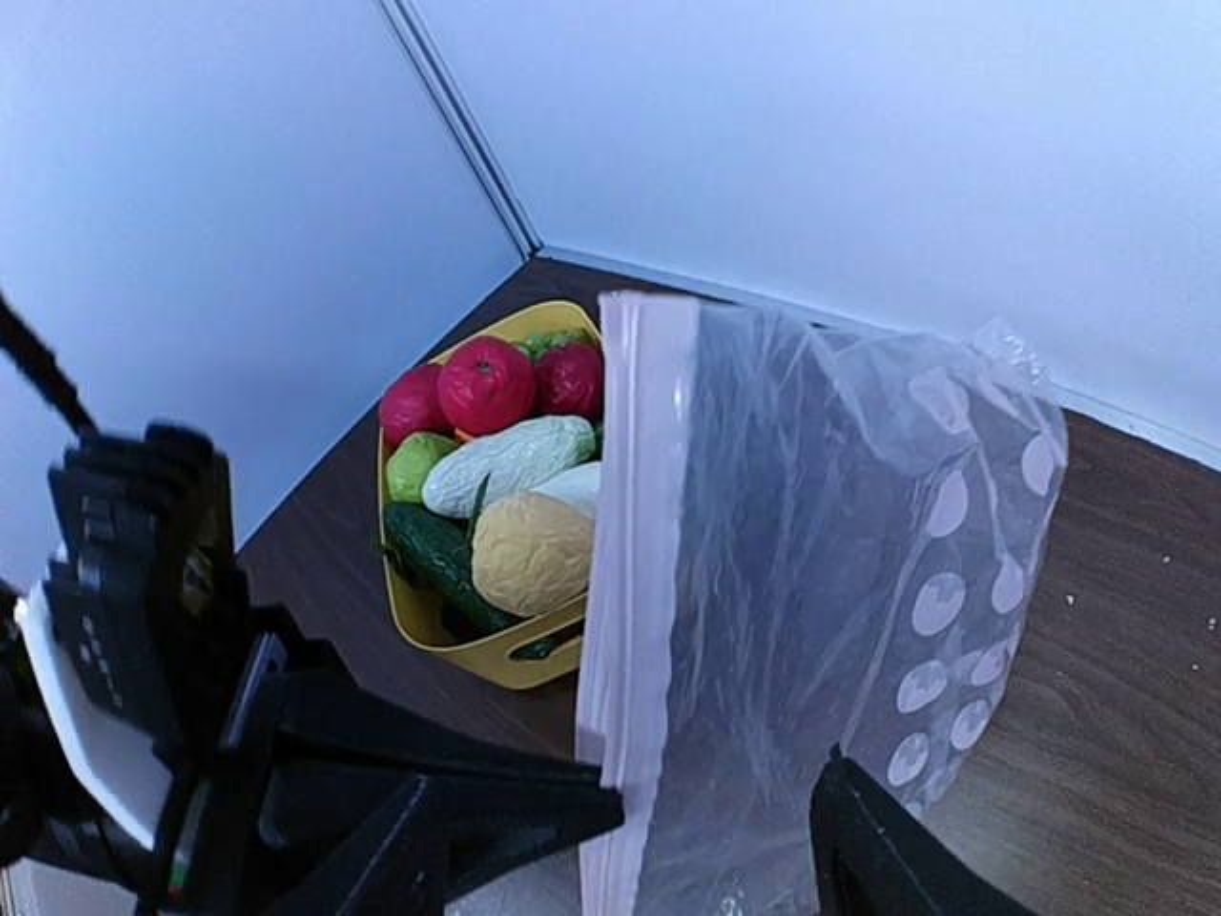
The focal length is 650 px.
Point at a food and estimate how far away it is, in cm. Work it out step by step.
Position in the image: (531, 562)
Edge pixels: (526, 616), (538, 492)
Size in pixels = √((538 - 526)² + (616 - 492)²) = 125 px
True size ≈ 7.1 cm
Distance from the camera = focal length × true size / size in pixels = 650 × 7.1 / 125 = 36.9 cm
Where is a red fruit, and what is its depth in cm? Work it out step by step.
Position in the image: (485, 386)
Edge pixels: (439, 396), (533, 373)
Size in pixels = √((533 - 439)² + (396 - 373)²) = 97 px
True size ≈ 7.1 cm
Distance from the camera = focal length × true size / size in pixels = 650 × 7.1 / 97 = 47.6 cm
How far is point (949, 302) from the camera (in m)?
0.501
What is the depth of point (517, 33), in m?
0.603
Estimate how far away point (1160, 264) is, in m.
0.325
